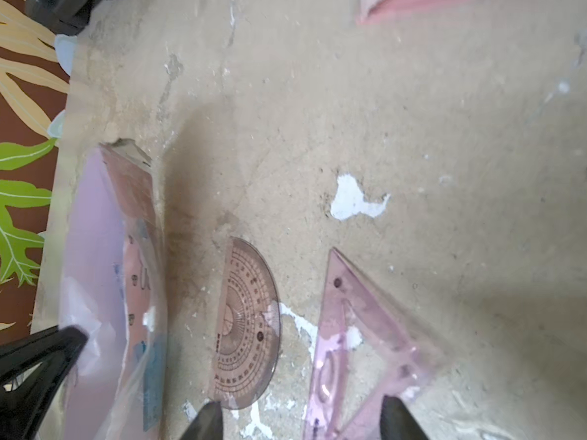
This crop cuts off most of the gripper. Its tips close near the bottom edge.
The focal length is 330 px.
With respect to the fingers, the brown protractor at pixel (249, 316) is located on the left.
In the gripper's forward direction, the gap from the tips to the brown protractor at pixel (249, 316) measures 9.4 cm.
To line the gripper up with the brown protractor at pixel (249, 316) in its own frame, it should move 3.0 cm left and 4.4 cm down.
